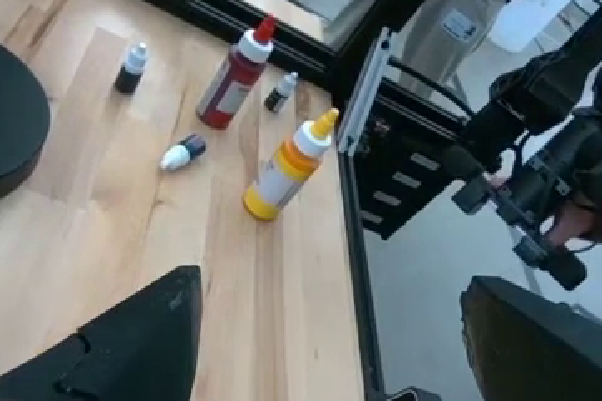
Of the two ends of the x-interval covering the yellow bottle located at <293, 162> and the white cap located at <135, 62>, which, left or right, is set by the white cap located at <135, 62>?
(a) right
(b) left
=> b
When shrinking the frame from the right edge only, which survives the crop longest, the white cap located at <135, 62> or the red bottle located at <241, 67>?
(a) the white cap
(b) the red bottle
=> a
